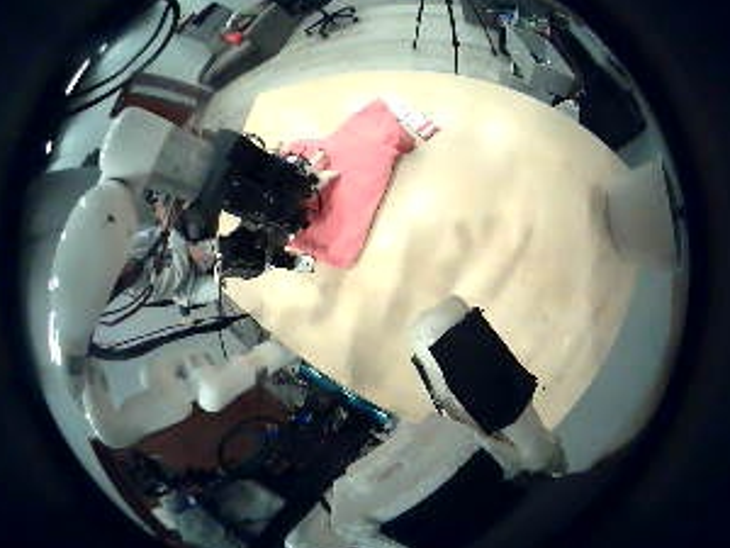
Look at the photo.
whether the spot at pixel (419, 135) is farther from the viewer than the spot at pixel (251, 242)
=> Yep.
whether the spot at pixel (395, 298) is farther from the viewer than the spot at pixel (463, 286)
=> Yep.
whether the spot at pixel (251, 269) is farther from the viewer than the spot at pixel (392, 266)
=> Nope.
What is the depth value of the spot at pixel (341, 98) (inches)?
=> Approx. 12.5 inches.
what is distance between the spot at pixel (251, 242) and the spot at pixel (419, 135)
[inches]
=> Approx. 13.6 inches.
